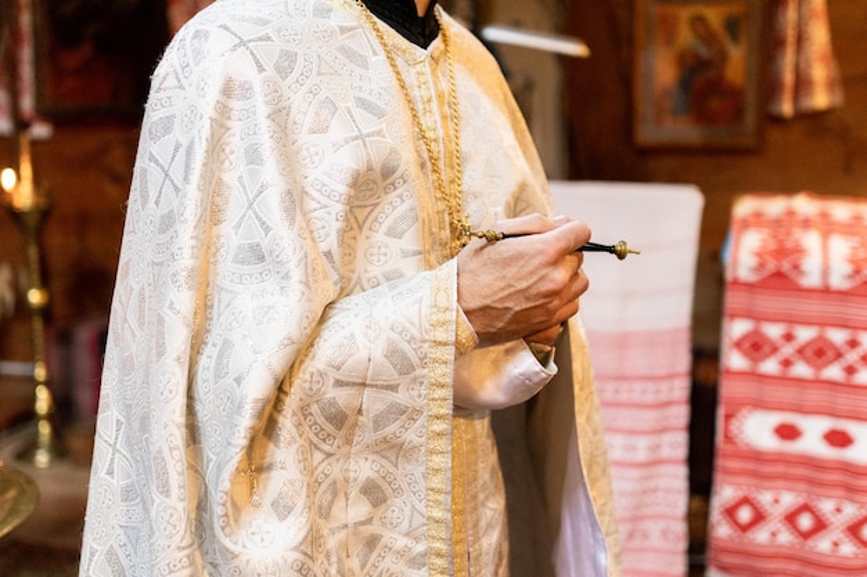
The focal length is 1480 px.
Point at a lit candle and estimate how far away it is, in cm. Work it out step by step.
Position in the image: (24, 175)
Endpoints: (24, 209), (25, 129)
Span in pixels = sqrt((25 - 24)**2 + (209 - 129)**2) = 80 px
True span ~ 14.0 cm
Depth = focal length * true span / span in pixels = 1480 * 14.0 / 80 = 259.0 cm
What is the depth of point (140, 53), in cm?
293.2
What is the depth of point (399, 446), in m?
1.31
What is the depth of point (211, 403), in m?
1.26
